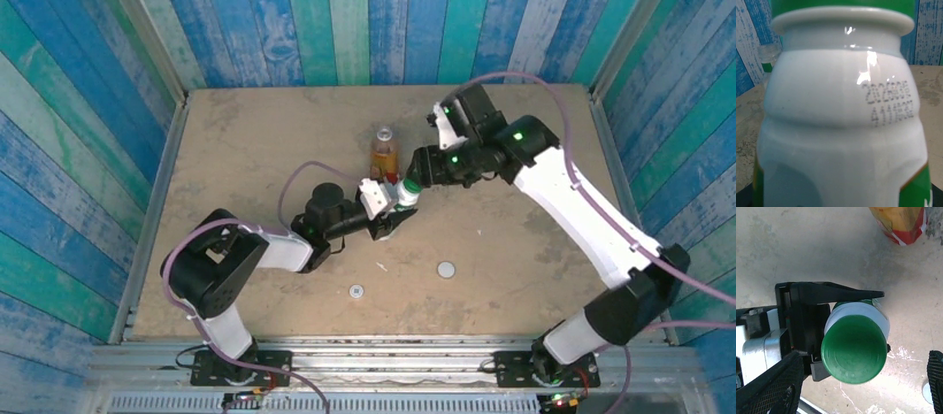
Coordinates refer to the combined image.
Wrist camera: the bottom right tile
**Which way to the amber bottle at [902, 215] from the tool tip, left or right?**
That's right.

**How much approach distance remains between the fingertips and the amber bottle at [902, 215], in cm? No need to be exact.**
18 centimeters ahead.

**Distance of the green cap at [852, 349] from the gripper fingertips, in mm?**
19 millimeters, roughly.

